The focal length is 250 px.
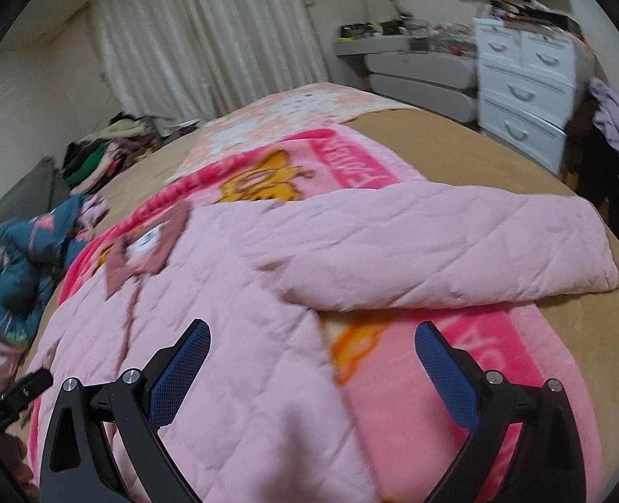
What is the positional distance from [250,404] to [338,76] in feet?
9.57

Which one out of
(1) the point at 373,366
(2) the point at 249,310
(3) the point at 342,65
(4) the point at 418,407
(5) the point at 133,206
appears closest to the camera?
(4) the point at 418,407

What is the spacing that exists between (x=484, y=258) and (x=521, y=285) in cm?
4.6

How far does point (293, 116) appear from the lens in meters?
0.78

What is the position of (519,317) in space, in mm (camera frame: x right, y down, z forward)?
(188, 59, 163)

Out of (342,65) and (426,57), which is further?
(342,65)

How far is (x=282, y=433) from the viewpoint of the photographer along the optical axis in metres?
0.14

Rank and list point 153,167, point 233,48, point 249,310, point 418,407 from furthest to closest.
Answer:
point 233,48 → point 153,167 → point 249,310 → point 418,407

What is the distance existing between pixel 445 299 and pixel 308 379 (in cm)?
12.2

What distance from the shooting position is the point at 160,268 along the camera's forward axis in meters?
0.33

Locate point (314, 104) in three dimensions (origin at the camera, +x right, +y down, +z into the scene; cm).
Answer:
(1.9, -55.3, 83.7)

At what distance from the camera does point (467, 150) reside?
36.7 centimetres

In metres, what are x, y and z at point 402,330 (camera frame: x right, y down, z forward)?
(0.077, 0.065, 0.192)

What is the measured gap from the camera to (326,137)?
0.49 metres

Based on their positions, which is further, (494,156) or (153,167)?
(153,167)

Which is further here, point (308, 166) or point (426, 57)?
point (426, 57)

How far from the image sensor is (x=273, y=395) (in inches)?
6.38

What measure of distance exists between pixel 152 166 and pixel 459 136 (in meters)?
1.33

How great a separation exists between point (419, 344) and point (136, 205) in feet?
2.99

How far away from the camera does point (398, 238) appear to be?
0.21 metres

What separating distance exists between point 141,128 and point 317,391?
8.313 feet

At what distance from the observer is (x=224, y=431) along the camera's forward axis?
0.15 m

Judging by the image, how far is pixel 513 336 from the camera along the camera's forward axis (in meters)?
0.15
